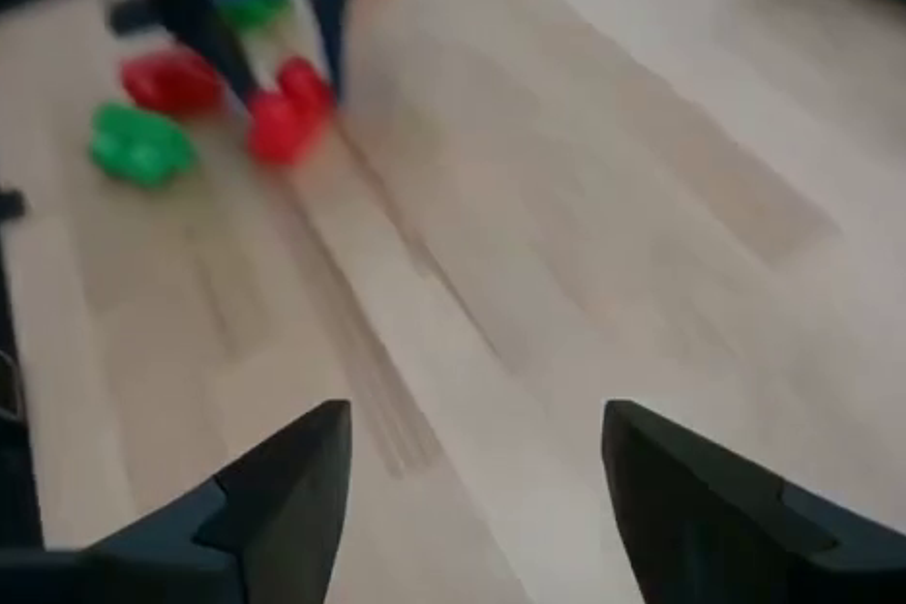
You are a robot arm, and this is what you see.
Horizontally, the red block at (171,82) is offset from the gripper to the left.
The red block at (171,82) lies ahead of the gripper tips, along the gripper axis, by 36.9 cm.
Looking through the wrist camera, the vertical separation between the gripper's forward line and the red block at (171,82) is 5.4 cm up.
